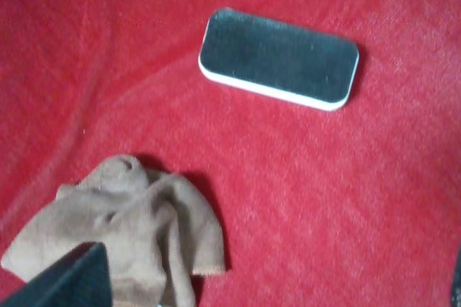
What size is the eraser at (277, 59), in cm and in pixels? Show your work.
Physical size ≈ 12.8 cm
Endpoints: (203, 40), (353, 79)
Size in the image = √((353 - 203)² + (79 - 40)²) = 155 px
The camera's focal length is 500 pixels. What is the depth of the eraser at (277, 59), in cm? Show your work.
Depth = focal length × physical size / size in the image = 500 × 12.8 / 155 = 41.3 cm
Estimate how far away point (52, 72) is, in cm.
44.8
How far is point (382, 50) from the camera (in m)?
0.431
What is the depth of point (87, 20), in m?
0.448
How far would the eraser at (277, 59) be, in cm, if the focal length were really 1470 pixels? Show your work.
Depth = focal length × physical size / size in the image = 1470 × 12.8 / 155 = 121.4 cm
